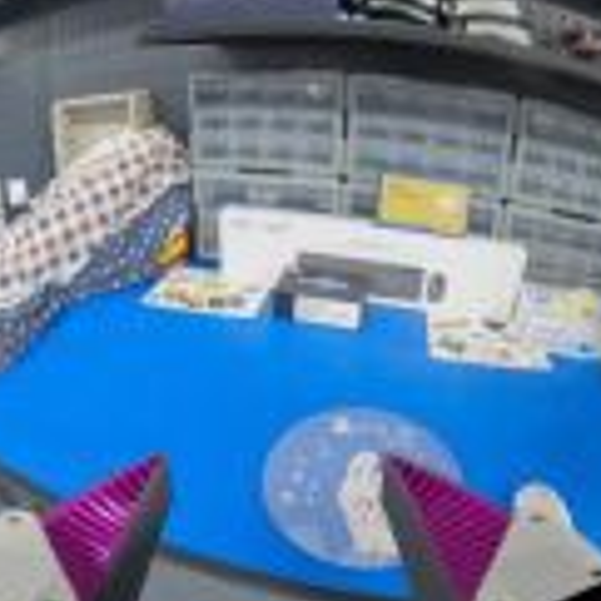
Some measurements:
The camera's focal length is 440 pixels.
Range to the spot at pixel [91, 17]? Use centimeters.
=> 82.0 centimeters.
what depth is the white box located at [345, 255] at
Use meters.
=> 0.723 meters.
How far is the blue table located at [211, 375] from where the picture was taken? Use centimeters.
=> 57.1 centimeters.
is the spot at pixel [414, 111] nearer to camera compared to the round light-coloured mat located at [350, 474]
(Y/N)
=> N.
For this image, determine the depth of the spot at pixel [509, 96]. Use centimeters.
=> 58.4 centimeters.
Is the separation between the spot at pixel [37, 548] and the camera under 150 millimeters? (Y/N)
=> Y.
